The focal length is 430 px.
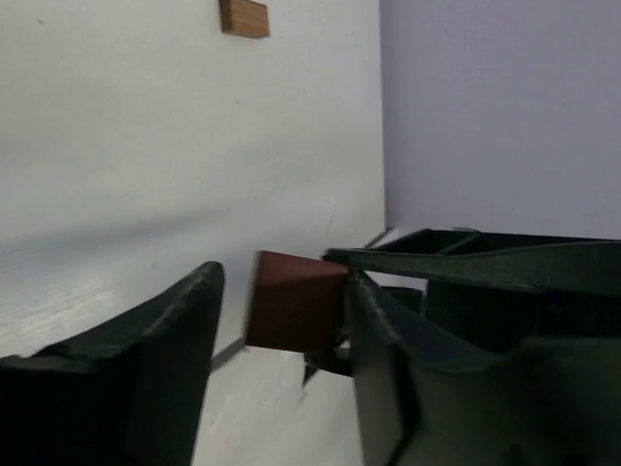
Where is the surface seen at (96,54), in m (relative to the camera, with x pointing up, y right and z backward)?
(0.120, -0.144, -0.281)

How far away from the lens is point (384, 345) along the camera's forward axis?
81 millimetres

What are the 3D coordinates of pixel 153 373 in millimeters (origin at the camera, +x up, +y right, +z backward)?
(-28, -31, -84)

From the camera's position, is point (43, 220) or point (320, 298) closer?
point (320, 298)

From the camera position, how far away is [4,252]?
0.789ft

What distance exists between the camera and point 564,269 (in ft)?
0.489

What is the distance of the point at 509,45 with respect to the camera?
0.688 metres

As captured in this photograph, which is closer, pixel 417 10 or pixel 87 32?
pixel 87 32

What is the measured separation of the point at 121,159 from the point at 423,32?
620 mm

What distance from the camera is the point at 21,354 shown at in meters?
0.252

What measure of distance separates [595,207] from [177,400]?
769 millimetres

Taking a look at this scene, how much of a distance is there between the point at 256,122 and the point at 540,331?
0.345 metres

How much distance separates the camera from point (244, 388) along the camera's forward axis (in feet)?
1.470

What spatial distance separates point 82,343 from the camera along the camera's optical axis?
7.8cm

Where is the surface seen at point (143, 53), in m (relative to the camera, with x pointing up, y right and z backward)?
(0.134, -0.125, -0.314)

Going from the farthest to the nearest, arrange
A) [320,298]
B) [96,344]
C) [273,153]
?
[273,153] → [320,298] → [96,344]

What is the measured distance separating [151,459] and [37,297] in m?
0.222

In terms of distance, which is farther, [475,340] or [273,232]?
[273,232]

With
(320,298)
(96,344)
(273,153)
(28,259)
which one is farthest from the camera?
(273,153)

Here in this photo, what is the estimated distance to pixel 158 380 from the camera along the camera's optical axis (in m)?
0.087

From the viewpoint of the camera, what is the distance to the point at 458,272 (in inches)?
5.86

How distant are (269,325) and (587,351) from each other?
0.113 meters

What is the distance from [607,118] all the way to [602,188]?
10.7 cm
